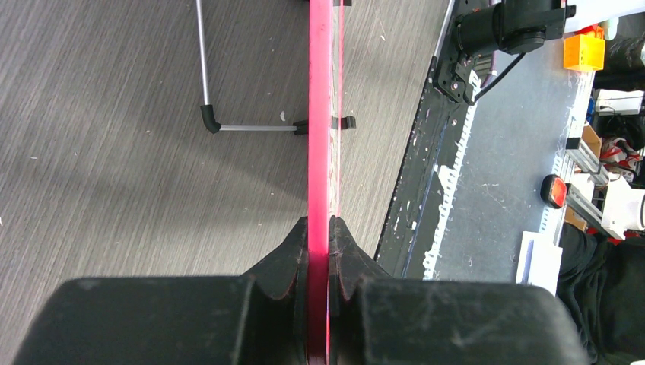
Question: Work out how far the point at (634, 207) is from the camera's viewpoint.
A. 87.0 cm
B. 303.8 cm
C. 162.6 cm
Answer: A

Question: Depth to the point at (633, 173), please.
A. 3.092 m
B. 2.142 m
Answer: A

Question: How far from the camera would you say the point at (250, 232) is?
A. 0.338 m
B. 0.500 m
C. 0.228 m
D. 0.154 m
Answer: A

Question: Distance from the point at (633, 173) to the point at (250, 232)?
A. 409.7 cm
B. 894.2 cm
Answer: A

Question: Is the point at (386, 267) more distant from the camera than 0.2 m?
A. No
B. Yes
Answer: B

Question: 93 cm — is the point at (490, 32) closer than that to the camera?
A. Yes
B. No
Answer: A

